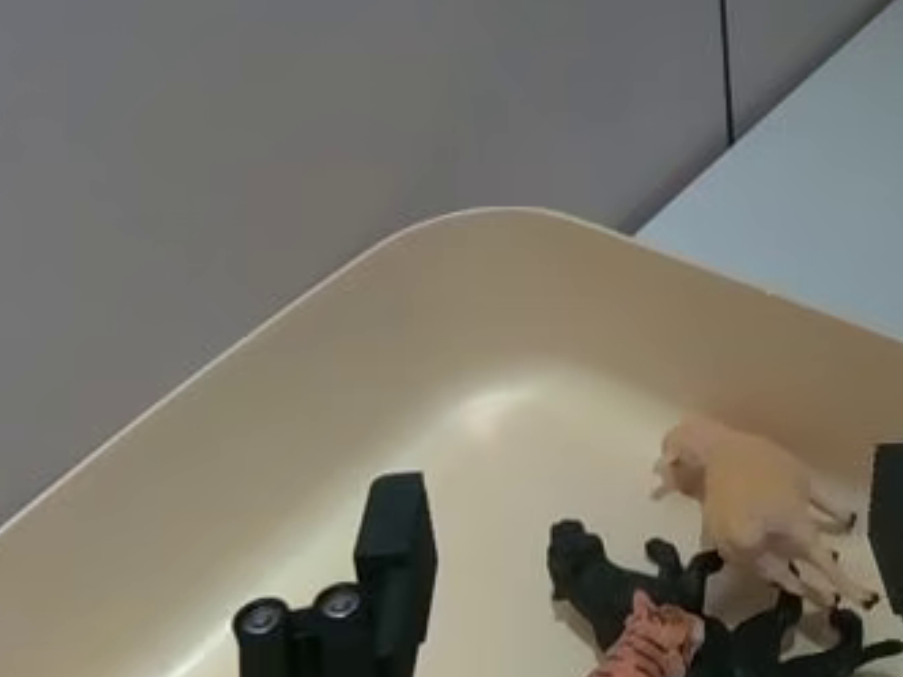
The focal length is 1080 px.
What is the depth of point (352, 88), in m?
0.34
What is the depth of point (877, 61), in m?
0.60
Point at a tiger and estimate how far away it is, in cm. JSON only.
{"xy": [659, 640], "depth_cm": 28.5}
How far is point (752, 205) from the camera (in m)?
0.51
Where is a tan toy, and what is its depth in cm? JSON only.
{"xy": [754, 496], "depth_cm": 30.3}
